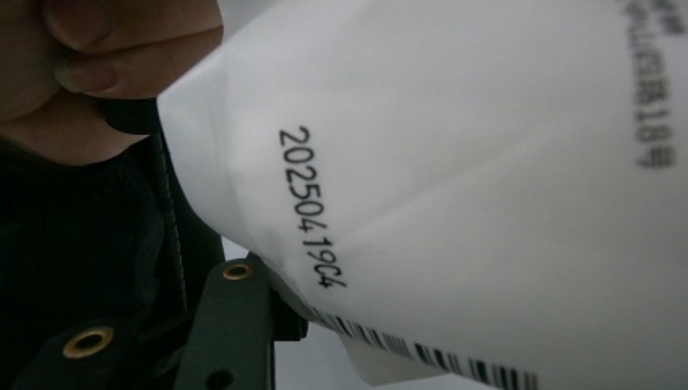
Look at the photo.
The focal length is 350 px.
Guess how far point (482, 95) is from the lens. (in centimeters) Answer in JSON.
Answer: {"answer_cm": 4.9}
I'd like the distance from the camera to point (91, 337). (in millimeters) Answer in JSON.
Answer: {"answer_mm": 68}
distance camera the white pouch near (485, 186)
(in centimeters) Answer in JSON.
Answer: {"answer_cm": 5.1}
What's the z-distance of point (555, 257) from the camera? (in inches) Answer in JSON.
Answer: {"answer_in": 2.0}
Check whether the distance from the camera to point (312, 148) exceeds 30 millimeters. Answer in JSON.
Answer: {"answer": true}
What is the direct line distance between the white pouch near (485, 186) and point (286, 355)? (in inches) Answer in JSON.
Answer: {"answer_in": 9.0}
